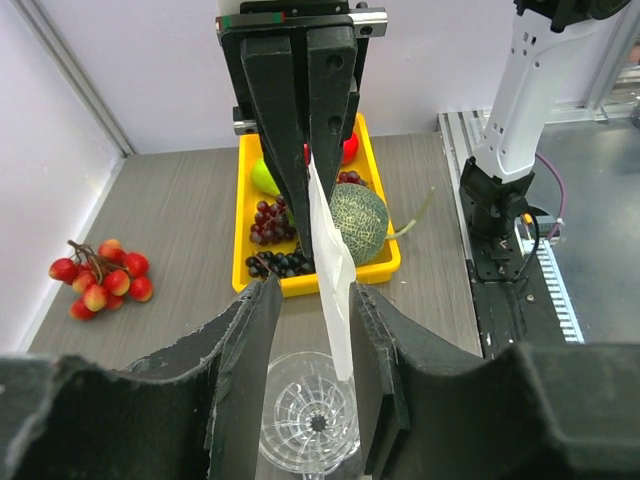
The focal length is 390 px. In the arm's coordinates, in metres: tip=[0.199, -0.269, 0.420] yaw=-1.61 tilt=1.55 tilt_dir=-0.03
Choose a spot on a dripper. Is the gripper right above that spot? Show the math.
Dripper: pixel (311, 421)
Going straight down, the gripper lands at: (375, 466)
Error right in the picture ≈ -0.060 m
Error up in the picture ≈ 0.031 m
Picture right, in the arm's axes = (cos(yaw), sin(yaw)) = (cos(-1.61), sin(-1.61)) = (-0.039, -0.999)
Picture up, in the arm's axes = (-sin(yaw), cos(yaw)) = (0.999, -0.039)
Move = error right × picture right + error up × picture up = -0.060 × (-0.039, -0.999) + 0.031 × (0.999, -0.039) = (0.033, 0.059) m
Target = tip + move = (0.199, -0.269) + (0.033, 0.059) = (0.232, -0.210) m
Distance to move = √(0.033² + 0.059²) = 0.068 m
Lined up (within 0.02 m)? 0.068 ≥ 0.02, so no
